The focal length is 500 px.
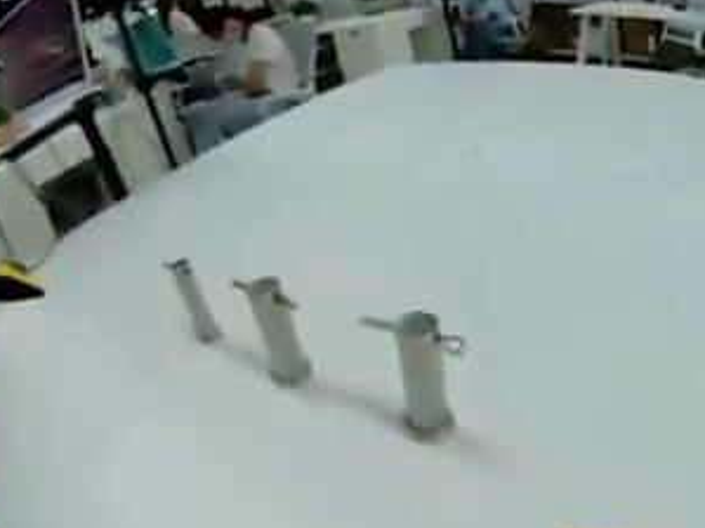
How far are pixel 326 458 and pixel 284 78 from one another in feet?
7.64

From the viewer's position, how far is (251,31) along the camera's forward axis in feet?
7.19

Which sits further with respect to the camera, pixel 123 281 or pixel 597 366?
pixel 123 281

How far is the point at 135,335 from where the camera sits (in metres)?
0.37

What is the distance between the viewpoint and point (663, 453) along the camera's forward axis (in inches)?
7.54

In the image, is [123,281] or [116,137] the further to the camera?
[116,137]

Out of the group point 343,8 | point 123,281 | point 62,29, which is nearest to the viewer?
point 123,281

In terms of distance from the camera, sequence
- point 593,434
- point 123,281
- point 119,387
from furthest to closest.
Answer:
point 123,281
point 119,387
point 593,434

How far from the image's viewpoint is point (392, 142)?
64.7cm

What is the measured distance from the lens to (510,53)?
157.87 inches

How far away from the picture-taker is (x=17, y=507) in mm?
223

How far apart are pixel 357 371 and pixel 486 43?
4.34m

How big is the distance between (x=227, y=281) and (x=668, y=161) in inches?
18.73

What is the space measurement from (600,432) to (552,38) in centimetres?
527.1

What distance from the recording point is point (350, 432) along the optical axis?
0.24m

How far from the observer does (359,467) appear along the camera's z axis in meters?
0.23

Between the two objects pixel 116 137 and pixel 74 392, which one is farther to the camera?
pixel 116 137

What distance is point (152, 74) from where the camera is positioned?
1.84 meters

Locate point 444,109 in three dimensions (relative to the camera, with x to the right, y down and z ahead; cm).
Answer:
(14.9, -24.1, 74.9)

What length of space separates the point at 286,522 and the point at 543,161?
44.5 cm

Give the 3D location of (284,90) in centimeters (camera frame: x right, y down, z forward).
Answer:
(-30.4, -84.8, 232.1)

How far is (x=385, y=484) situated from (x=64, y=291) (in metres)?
0.42

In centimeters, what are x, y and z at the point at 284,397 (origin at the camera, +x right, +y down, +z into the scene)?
(-3.8, 7.6, 27.7)
